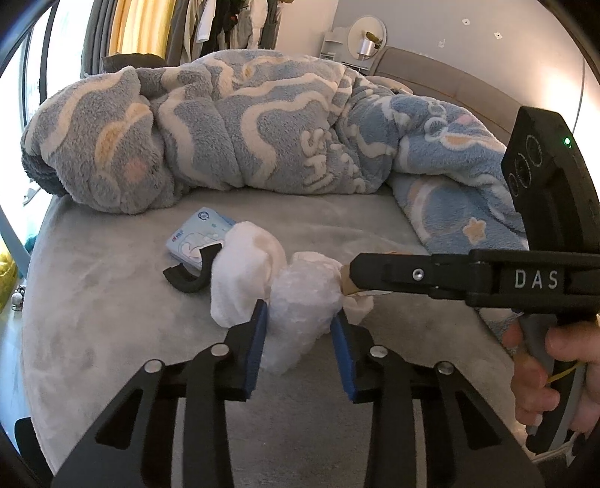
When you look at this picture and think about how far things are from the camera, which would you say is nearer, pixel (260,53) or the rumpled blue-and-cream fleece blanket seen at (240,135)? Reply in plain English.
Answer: The rumpled blue-and-cream fleece blanket seen at (240,135) is closest.
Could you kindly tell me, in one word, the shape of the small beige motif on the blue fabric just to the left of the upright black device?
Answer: Star
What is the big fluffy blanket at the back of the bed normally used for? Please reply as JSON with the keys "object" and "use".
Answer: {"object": "blanket", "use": "keeping a person warm in bed"}
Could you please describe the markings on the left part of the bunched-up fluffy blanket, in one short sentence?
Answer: It has wavy cream lines on a grey-blue background.
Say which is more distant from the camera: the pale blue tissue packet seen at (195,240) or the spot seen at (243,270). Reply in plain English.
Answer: That's the pale blue tissue packet.
